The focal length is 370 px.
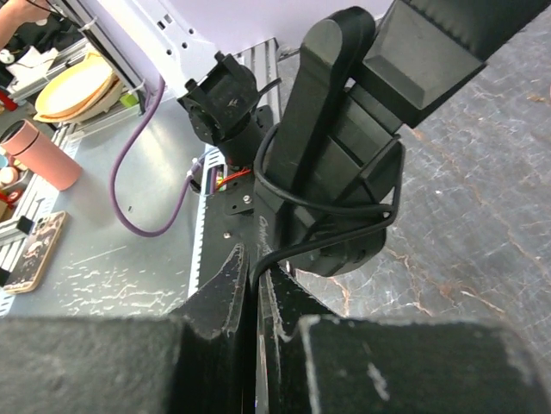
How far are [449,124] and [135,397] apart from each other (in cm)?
46.9

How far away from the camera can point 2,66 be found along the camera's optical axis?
3.752 ft

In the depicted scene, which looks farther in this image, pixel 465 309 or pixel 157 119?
pixel 157 119

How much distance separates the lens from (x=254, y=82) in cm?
43.2

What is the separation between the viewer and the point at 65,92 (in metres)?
0.822

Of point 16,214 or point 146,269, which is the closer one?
point 146,269

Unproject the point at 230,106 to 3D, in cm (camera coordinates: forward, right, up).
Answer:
(42.1, -5.2, 11.4)

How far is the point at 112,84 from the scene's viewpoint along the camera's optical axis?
2.591ft

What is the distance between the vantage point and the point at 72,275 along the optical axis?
54.1 cm

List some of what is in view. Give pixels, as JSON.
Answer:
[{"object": "thin black cable", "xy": [327, 241]}]

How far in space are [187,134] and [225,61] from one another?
0.259 metres

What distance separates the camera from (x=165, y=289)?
454 millimetres

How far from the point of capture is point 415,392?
30mm

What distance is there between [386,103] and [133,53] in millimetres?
736

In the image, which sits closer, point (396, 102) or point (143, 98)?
point (396, 102)

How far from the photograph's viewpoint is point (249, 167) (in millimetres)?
501

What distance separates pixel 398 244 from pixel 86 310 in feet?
1.328

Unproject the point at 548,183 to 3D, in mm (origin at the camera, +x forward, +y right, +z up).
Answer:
(350, 250, 22)
